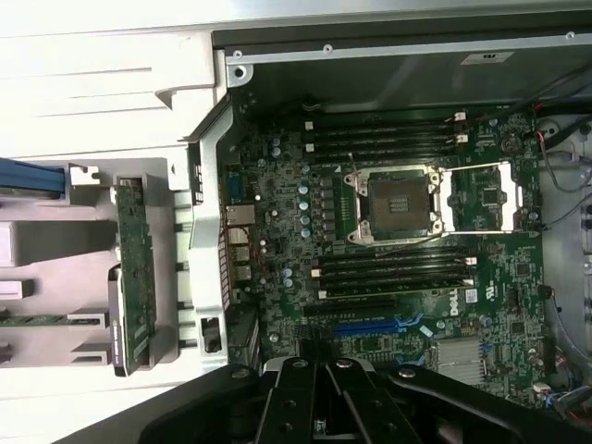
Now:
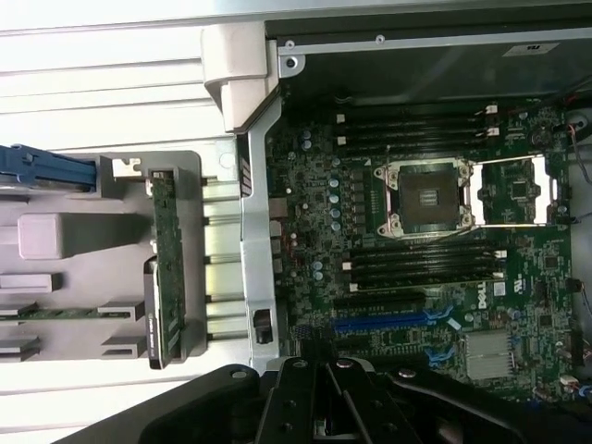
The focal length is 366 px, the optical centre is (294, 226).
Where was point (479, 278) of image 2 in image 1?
[449, 286]
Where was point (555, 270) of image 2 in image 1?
[527, 277]
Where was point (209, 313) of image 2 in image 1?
[181, 319]
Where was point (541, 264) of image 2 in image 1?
[513, 270]
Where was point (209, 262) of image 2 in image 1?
[182, 268]
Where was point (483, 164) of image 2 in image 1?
[452, 170]
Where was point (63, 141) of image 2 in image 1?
[32, 149]
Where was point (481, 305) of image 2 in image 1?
[453, 312]
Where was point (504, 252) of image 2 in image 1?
[474, 259]
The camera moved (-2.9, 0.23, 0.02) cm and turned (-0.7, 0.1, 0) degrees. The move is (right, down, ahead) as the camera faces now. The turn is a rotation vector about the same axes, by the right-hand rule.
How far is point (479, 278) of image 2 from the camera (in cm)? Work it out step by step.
Match in image 1: (449, 286)
Lens distortion: small
Corrected for the turn = (449, 286) rotated by (0.7, -0.1, 0) degrees = (448, 281)
Shift in x = 448 - 479 = -31 px
Pixels from centre = 448 - 294 = 154 px
Depth = (focal length · move right - pixels from centre · move ahead) / shift = (366 · (-2.9) - 154 · 0.02) / (-31) = (-1061.4 - 3.08) / (-31) = -1064.48 / (-31) = 34.3 cm
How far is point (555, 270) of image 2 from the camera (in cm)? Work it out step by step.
Match in image 1: (527, 277)
Lens distortion: small
Corrected for the turn = (527, 277) rotated by (0.7, -0.1, 0) degrees = (526, 272)
Shift in x = 526 - 555 = -29 px
Pixels from centre = 526 - 294 = 232 px
Depth = (focal length · move right - pixels from centre · move ahead) / shift = (366 · (-2.9) - 232 · 0.02) / (-29) = (-1061.4 - 4.64) / (-29) = -1066.04 / (-29) = 36.8 cm
